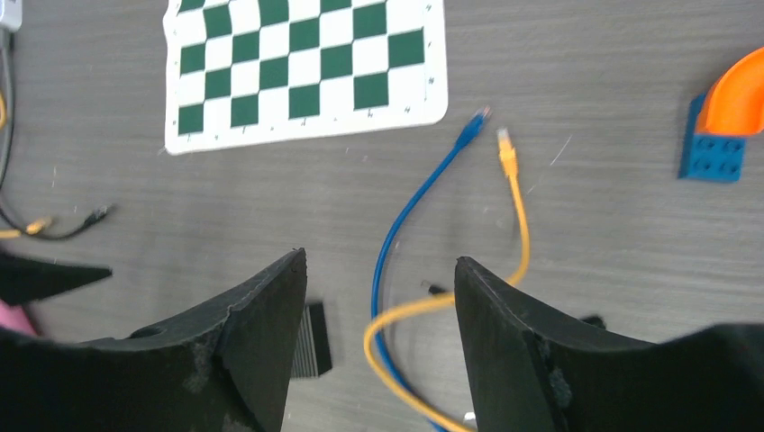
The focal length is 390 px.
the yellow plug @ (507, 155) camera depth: 33.3 centimeters.
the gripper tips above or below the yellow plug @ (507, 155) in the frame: Below.
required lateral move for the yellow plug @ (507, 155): Right.
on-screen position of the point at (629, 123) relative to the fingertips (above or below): Above.
